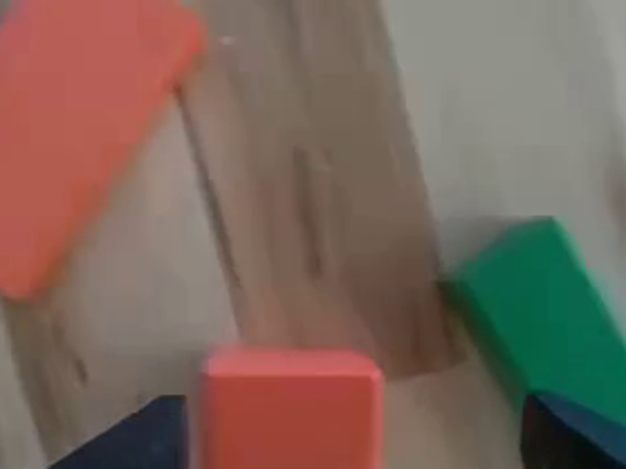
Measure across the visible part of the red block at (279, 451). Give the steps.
Actual span ~ 3.0 cm
Edge pixels: (203, 451), (380, 451)
Span in the image = 380 - 203 = 177 px
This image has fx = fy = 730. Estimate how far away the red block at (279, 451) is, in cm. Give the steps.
Distance = focal length * actual span / span in the image = 730 * 3.0 / 177 = 12.4 cm
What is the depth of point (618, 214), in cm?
15.5
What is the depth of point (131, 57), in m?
0.131
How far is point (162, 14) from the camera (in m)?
0.131
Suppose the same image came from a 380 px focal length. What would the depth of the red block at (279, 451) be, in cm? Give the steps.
Distance = focal length * actual span / span in the image = 380 * 3.0 / 177 = 6.4 cm
